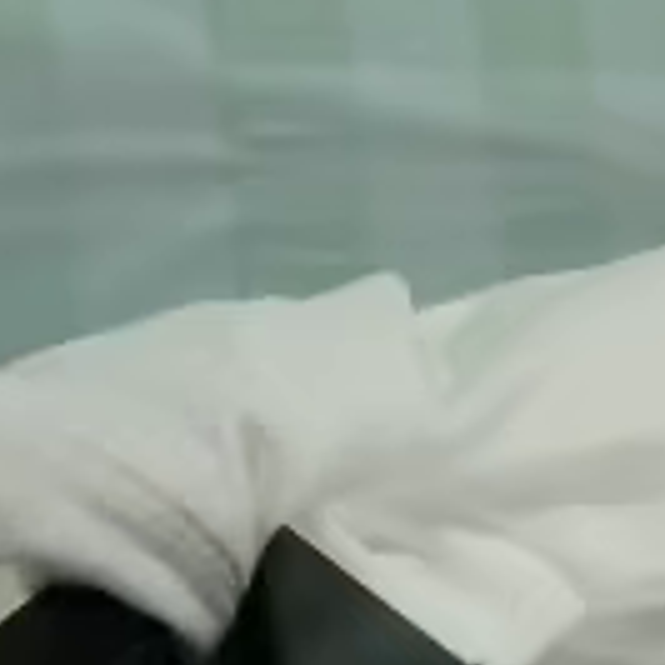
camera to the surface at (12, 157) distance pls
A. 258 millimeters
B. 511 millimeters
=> A. 258 millimeters
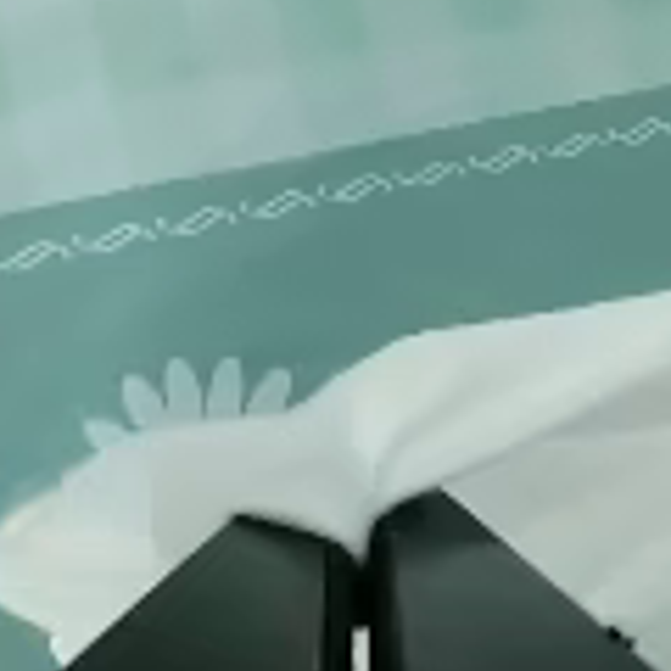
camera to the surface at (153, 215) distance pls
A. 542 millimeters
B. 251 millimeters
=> A. 542 millimeters
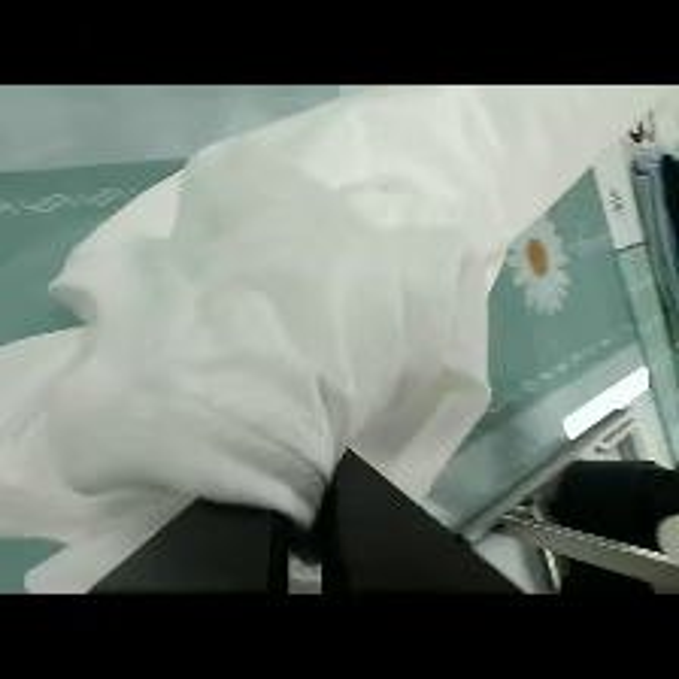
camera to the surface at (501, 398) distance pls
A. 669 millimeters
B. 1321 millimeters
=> A. 669 millimeters
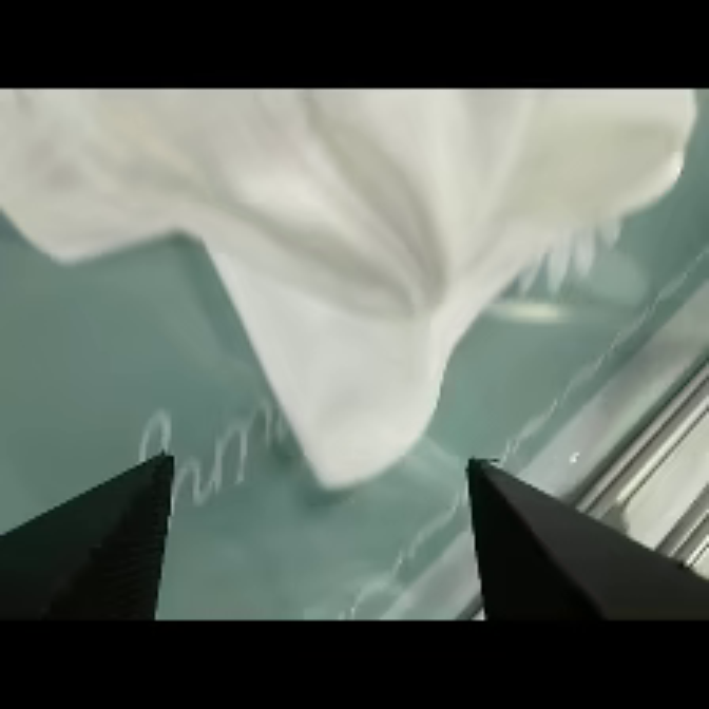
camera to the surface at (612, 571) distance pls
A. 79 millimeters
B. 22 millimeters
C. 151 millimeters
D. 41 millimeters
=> A. 79 millimeters
